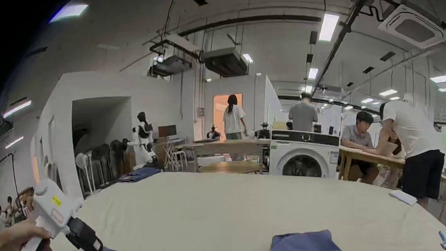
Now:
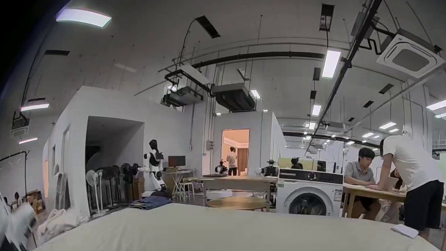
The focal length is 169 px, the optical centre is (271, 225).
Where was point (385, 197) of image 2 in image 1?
[383, 162]
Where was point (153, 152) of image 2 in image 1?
[142, 124]
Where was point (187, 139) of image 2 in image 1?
[177, 108]
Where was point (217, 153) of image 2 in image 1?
[209, 120]
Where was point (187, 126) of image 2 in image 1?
[177, 95]
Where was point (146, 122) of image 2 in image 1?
[132, 96]
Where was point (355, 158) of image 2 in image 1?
[353, 121]
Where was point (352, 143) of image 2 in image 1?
[350, 108]
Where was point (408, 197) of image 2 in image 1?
[407, 164]
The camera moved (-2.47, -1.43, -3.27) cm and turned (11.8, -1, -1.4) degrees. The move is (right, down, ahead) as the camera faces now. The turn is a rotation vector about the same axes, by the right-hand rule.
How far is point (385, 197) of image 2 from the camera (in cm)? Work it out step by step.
Match in image 1: (383, 162)
Lens distortion: too large to triangulate
Depth by eye ≈ 135.1 cm
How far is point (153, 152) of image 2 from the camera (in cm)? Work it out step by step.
Match in image 1: (142, 124)
Lens distortion: too large to triangulate
Depth by eye ≈ 294.5 cm
